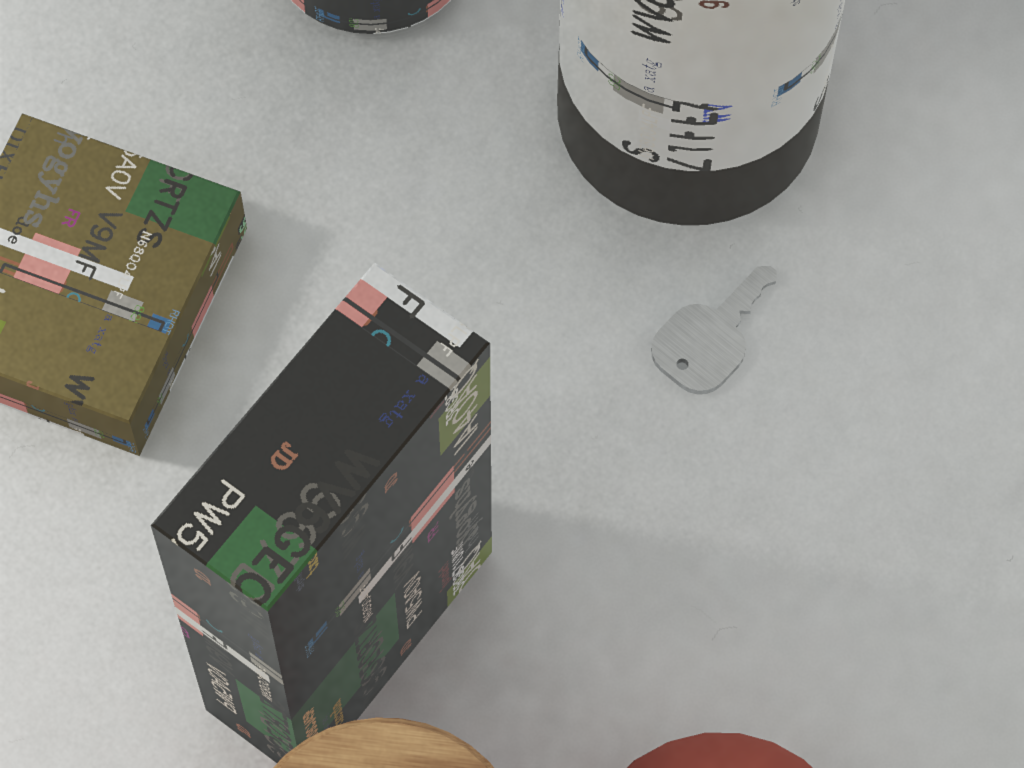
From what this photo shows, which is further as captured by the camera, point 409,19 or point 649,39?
point 409,19

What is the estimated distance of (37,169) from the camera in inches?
39.42

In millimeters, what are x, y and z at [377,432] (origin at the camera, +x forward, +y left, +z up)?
(818, 35, -13)

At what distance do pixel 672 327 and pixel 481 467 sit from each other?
5.07 inches

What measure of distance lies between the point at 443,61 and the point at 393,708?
0.227 meters

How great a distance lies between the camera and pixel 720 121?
95.8 cm

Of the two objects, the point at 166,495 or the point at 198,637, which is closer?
the point at 198,637

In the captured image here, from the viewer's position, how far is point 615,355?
1008 mm

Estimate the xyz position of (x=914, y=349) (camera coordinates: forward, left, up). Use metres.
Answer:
(1.009, -0.130, 0.011)

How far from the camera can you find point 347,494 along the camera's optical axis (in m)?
0.811

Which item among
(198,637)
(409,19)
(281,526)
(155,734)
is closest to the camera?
(281,526)

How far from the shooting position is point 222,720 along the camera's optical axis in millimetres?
956

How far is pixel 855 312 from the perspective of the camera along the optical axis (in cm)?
101.4

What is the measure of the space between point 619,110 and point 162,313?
157 mm

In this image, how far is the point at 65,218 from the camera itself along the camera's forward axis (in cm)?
99.5

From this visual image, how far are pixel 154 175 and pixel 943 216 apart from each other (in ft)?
0.848

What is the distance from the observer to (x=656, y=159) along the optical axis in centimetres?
98.7
